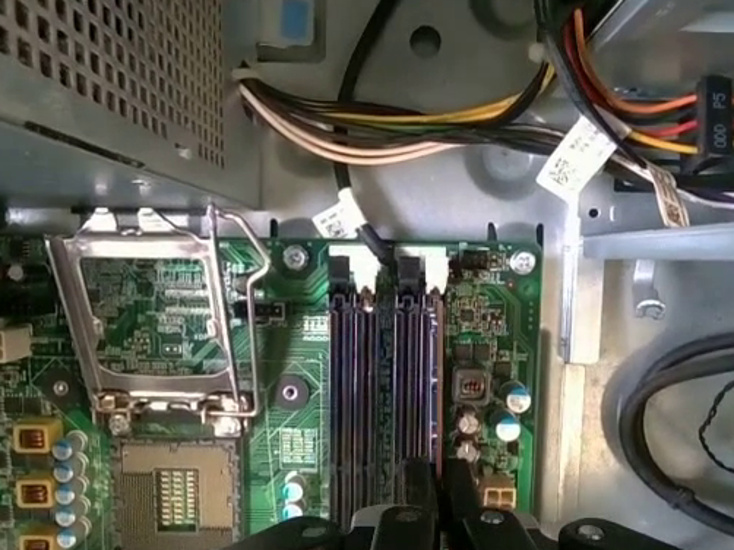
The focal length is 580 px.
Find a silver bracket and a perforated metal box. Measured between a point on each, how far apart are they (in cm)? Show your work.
Silver bracket: at (212, 395), depth ≈ 18.2 cm
Perforated metal box: at (79, 85), depth ≈ 8.2 cm
Difference across the image ≈ 5.9 cm
Depth difference = 18.2 − 8.2 = 10.0 cm
Total distance = √(difference across the image² + depth difference²) = √(5.9² + 10.0²) = 11.6 cm
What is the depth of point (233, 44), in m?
0.159
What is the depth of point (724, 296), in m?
0.199
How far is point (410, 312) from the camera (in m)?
0.172
